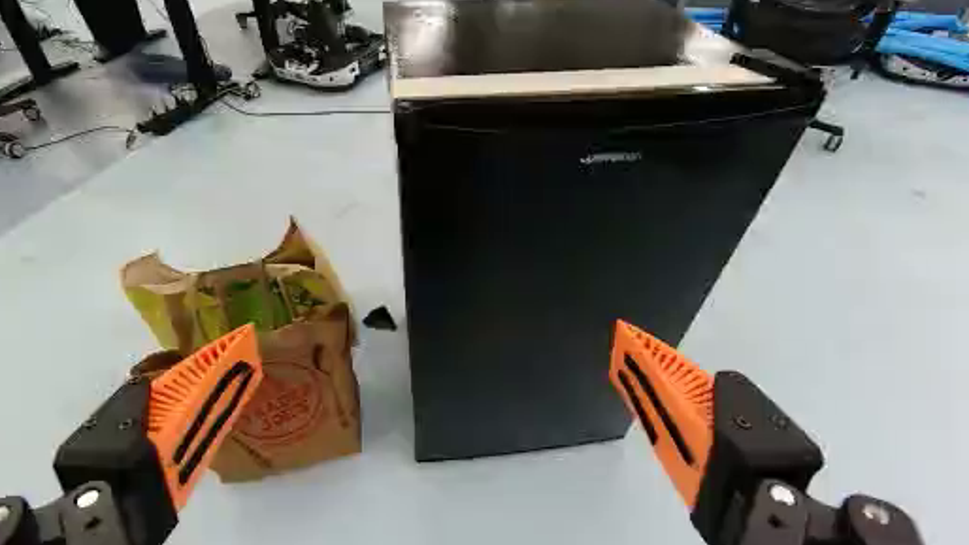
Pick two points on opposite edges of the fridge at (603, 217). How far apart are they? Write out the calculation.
Real span ≈ 45.3 cm
Endpoints: (401, 232), (760, 207)
Apparent span = √((760 - 401)² + (232 - 207)²) = 360 px
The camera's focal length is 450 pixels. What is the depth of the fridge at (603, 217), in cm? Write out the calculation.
Distance = focal length · real span / apparent span = 450 · 45.3 / 360 = 56.6 cm
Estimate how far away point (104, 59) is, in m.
2.82
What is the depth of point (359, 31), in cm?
262.5
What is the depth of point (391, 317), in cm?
122.8
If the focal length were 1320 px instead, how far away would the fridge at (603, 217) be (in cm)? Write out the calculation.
Distance = focal length · real span / apparent span = 1320 · 45.3 / 360 = 166.1 cm
